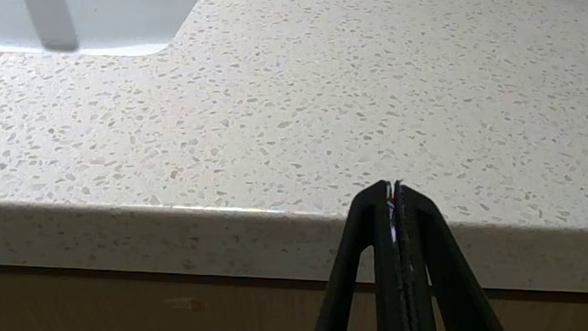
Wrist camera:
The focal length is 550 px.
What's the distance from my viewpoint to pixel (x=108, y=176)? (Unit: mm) 244
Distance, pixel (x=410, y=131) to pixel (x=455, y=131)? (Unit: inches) 0.9
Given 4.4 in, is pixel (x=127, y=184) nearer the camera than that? No
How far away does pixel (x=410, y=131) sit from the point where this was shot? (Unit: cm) 26.1
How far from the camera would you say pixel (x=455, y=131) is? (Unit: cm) 25.9
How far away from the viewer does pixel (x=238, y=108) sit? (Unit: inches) 11.1
